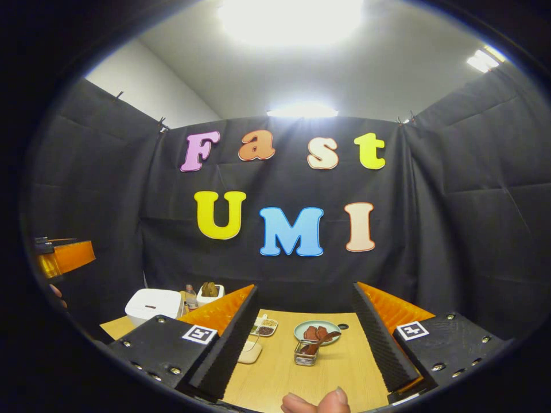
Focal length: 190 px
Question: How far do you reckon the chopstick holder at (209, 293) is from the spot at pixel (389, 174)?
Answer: Just about 1210 millimeters.

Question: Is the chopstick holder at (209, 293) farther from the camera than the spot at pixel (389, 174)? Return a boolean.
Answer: False

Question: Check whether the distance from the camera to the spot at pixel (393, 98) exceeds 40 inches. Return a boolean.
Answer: True

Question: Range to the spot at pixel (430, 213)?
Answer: 690 millimeters, roughly.

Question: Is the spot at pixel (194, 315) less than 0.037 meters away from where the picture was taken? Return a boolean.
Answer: False

